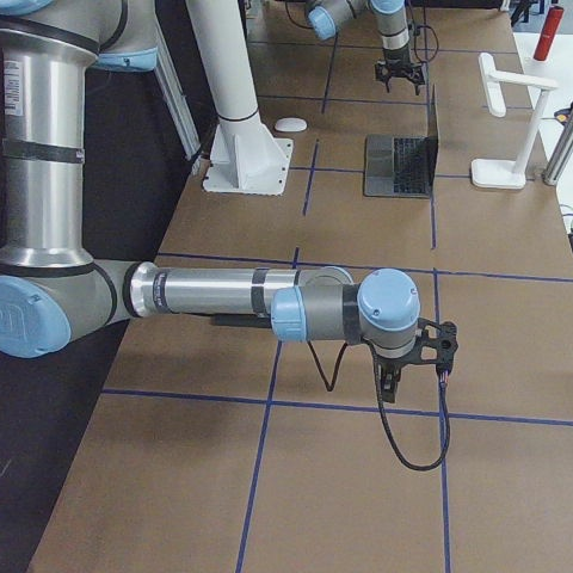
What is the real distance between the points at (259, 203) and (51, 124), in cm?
84.5
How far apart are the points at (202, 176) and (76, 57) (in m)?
0.913
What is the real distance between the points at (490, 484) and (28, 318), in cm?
87.7
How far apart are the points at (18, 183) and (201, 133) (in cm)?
91.3
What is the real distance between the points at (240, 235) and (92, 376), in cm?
54.4
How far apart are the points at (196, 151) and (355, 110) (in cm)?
61.6
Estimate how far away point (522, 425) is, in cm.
99.3
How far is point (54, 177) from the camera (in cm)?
56.7
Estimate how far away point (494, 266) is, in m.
1.251
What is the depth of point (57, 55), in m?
0.538
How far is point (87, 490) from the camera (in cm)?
91.7
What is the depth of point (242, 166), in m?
1.396
